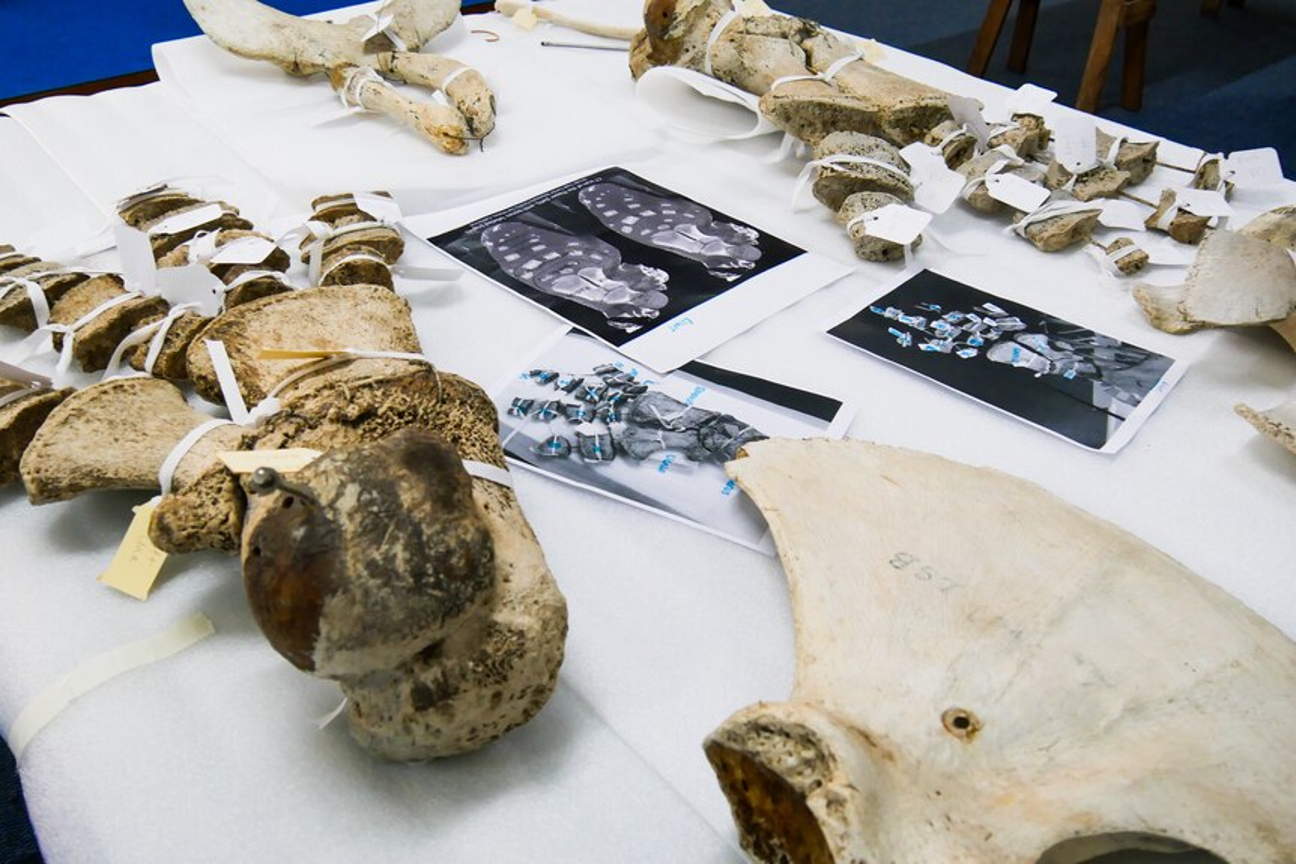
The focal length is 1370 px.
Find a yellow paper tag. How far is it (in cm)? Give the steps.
Pixel: (268, 459)
Endpoints: (218, 459), (322, 454)
Span in pixels = sqrt((322 - 218)^2 + (459 - 454)^2) = 104 px
Physical span: about 5.2 cm
Distance from the camera = focal length * physical span / span in pixels = 1370 * 5.2 / 104 = 68.5 cm
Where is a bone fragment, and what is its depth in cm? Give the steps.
Pixel: (118, 441)
Endpoints: (23, 460), (236, 427)
Span in pixels = sqrt((236 - 23)^2 + (460 - 427)^2) = 216 px
Physical span: about 12.4 cm
Distance from the camera = focal length * physical span / span in pixels = 1370 * 12.4 / 216 = 78.6 cm
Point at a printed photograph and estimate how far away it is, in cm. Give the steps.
Pixel: (614, 253)
Endpoints: (427, 238), (803, 253)
Span in pixels = sqrt((803 - 427)^2 + (253 - 238)^2) = 376 px
Physical span: about 29.6 cm
Distance from the camera = focal length * physical span / span in pixels = 1370 * 29.6 / 376 = 107.9 cm
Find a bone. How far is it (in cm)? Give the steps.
Pixel: (298, 331)
Endpoints: (187, 361), (406, 307)
Span in pixels = sqrt((406 - 187)^2 + (361 - 307)^2) = 226 px
Physical span: about 13.9 cm
Distance from the camera = focal length * physical span / span in pixels = 1370 * 13.9 / 226 = 84.3 cm
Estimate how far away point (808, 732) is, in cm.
58.0
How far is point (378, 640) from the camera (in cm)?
61.3
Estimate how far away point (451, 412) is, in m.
0.769
